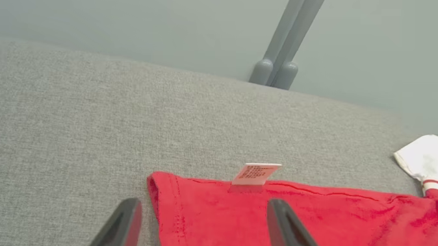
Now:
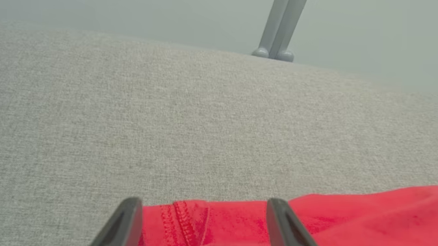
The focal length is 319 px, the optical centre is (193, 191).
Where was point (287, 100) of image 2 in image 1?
[304, 156]
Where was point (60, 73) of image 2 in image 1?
[63, 124]
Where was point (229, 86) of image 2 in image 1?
[245, 137]
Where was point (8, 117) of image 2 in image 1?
[7, 189]
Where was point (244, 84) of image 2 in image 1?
[259, 135]
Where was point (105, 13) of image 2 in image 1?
[105, 12]
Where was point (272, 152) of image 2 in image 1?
hidden
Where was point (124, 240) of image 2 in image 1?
on the gripper
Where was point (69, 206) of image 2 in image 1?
out of view
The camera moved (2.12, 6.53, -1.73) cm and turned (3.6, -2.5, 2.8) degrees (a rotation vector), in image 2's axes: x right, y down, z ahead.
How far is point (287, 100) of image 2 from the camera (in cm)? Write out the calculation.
Same point in image 1: (304, 156)
Lens distortion: small
Corrected for the turn = (304, 156) rotated by (-3.6, 2.5, -2.8) degrees = (318, 170)
Shift in y = 170 - 100 = 70 px
Pixels from centre = 170 - 191 = -21 px
Depth = (focal length * move down - pixels from centre * move ahead) / shift = (319 * 6.53 - (-21) * (-1.73)) / 70 = (2083.07 - 36.33) / 70 = 2046.74 / 70 = 29.2 cm
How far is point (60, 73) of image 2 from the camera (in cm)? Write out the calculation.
Same point in image 1: (63, 124)
Lens distortion: small
Corrected for the turn = (63, 124) rotated by (-3.6, 2.5, -2.8) degrees = (78, 152)
Shift in y = 152 - 73 = 79 px
Pixels from centre = 152 - 191 = -39 px
Depth = (focal length * move down - pixels from centre * move ahead) / shift = (319 * 6.53 - (-39) * (-1.73)) / 79 = (2083.07 - 67.47) / 79 = 2015.6 / 79 = 25.5 cm
